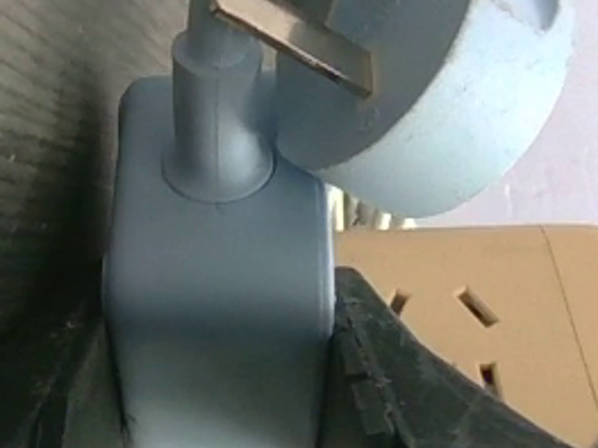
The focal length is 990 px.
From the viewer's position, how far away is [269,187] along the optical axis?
0.393ft

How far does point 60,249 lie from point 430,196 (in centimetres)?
5.2

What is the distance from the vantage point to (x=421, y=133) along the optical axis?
0.109 meters

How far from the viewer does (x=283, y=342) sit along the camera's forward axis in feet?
0.378

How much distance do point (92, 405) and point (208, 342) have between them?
0.051 ft

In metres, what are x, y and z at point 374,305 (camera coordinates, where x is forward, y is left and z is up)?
(0.126, -0.009, -0.010)

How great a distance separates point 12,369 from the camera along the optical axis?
0.099 meters

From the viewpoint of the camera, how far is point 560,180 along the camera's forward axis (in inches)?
28.64

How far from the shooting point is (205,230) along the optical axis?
0.116 metres

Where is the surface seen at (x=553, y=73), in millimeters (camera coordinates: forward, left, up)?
(112, -28, 17)

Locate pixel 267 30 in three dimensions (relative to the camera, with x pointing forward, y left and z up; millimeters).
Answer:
(105, 4, 21)

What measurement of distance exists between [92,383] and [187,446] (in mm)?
21

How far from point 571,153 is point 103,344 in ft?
2.130

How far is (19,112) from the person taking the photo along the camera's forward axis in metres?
0.107

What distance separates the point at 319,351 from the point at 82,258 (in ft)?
0.156

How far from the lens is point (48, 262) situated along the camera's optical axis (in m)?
0.131

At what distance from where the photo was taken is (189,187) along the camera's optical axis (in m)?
0.117

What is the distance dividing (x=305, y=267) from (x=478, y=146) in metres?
0.024
